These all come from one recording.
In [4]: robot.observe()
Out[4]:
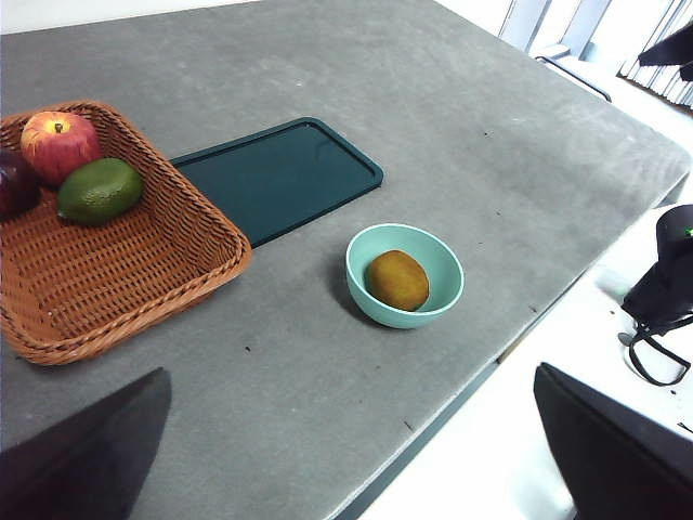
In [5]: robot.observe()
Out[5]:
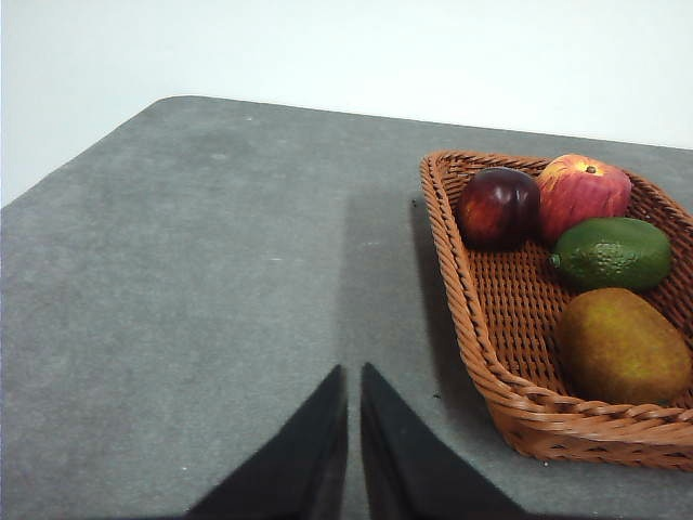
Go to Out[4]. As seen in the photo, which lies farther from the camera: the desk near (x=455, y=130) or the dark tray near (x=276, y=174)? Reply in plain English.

Of the desk near (x=455, y=130) and the dark tray near (x=276, y=174), the one farther from the camera is the desk.

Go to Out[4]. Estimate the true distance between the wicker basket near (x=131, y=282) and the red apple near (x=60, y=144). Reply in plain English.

Between the wicker basket near (x=131, y=282) and the red apple near (x=60, y=144), the distance is 148 millimetres.

